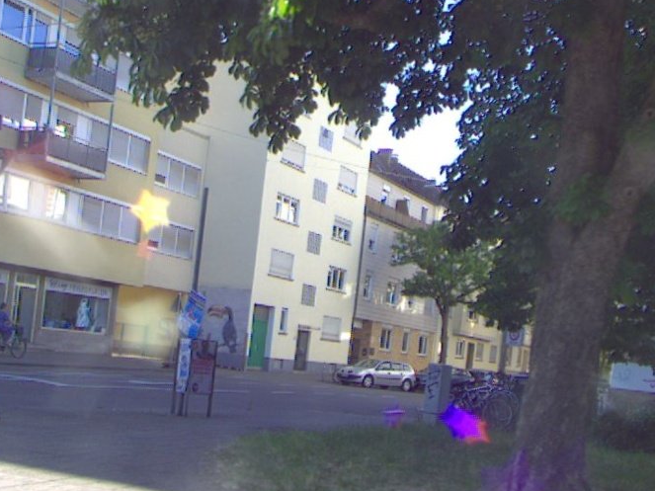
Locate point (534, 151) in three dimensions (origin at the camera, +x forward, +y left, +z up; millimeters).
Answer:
(14950, -3060, 1313)

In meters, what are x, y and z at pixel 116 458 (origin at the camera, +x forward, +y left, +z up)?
(9.34, 2.09, -2.02)

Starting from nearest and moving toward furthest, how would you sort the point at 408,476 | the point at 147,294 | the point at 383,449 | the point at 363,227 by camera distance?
the point at 408,476 → the point at 383,449 → the point at 147,294 → the point at 363,227

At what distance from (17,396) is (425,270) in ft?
147

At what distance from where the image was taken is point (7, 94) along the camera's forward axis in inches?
1412

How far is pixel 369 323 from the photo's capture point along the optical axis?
61.6 metres

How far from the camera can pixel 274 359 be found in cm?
5021

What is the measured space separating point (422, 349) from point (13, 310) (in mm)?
37833

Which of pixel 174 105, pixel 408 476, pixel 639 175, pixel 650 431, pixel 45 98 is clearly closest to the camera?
pixel 639 175

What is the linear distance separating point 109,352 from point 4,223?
9.66m

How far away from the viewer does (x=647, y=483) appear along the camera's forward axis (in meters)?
13.6

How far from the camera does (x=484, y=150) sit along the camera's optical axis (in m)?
15.1

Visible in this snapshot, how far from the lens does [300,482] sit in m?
8.14

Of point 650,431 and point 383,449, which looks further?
point 650,431

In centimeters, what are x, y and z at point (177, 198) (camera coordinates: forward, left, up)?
(4784, 741, 220)

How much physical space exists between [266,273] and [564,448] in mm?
40762

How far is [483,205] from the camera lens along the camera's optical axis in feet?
50.8

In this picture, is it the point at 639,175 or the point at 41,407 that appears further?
the point at 41,407

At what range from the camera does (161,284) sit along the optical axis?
46.8 m

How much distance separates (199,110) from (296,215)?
39.5 meters

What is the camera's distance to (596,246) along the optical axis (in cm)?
836

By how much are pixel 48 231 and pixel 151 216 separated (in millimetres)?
8522
